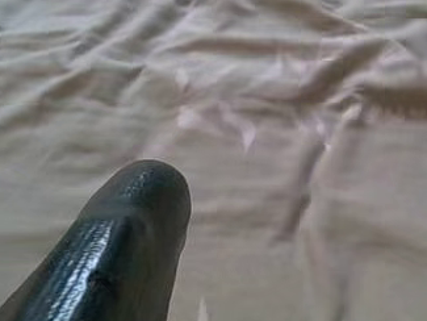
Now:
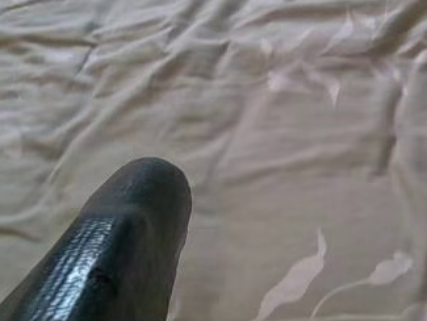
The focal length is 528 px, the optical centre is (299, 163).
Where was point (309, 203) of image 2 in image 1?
[197, 264]
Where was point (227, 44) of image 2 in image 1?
[141, 68]
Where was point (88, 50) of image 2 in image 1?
out of view
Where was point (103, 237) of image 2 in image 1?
on the gripper
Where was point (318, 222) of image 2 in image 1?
[203, 289]
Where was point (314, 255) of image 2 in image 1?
out of view
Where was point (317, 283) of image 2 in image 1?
out of view
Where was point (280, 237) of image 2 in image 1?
hidden
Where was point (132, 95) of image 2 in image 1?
[18, 111]
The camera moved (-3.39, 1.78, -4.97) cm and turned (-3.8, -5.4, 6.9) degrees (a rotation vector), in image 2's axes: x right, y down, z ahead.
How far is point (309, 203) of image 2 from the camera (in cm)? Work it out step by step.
Match in image 1: (197, 264)
Lens distortion: small
Corrected for the turn = (197, 264) rotated by (3.8, 5.4, -6.9) degrees = (259, 235)
Disparity in x = 259 - 309 = -50 px
Pixels from centre = 259 - 299 = -40 px
Depth = (focal length * move right - pixels from centre * move ahead) / disparity = (528 * (-3.39) - (-40) * (-4.97)) / (-50) = (-1789.92 - 198.8) / (-50) = -1988.72 / (-50) = 39.8 cm
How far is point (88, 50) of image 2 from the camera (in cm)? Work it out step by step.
Match in image 1: out of view, so can't triangulate
Depth: about 51.5 cm
